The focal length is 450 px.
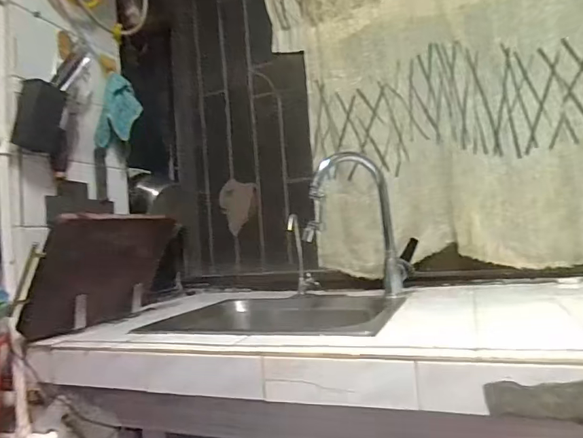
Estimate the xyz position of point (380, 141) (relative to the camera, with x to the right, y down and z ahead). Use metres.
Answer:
(0.245, -0.213, 1.243)

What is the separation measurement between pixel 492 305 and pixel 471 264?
0.849ft

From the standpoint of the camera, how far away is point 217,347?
0.75 meters

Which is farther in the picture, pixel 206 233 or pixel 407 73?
pixel 206 233

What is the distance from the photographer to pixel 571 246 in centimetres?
107.3

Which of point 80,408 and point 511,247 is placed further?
point 511,247

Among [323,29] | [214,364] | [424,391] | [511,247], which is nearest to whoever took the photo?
[424,391]

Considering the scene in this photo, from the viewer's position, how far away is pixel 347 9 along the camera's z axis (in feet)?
4.21

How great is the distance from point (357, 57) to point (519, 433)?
3.255 ft

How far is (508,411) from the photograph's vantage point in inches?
21.44

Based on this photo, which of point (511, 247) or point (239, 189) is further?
point (239, 189)

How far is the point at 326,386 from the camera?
64.0 cm

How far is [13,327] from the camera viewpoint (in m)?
0.83

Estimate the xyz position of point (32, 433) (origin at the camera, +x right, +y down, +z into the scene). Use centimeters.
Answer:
(-48.4, 40.1, 84.1)

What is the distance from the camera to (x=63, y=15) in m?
1.02

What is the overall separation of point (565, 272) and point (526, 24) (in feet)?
2.02

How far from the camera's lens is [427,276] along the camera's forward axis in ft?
3.94

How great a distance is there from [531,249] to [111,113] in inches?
42.32

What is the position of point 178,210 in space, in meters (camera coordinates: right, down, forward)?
(-0.381, -0.029, 1.513)

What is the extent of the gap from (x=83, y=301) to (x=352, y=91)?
87.8 cm

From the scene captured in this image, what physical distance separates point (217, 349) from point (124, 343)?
0.19m

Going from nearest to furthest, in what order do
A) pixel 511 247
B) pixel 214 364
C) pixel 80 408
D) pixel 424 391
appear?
1. pixel 424 391
2. pixel 214 364
3. pixel 80 408
4. pixel 511 247

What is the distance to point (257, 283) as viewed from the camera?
54.14 inches
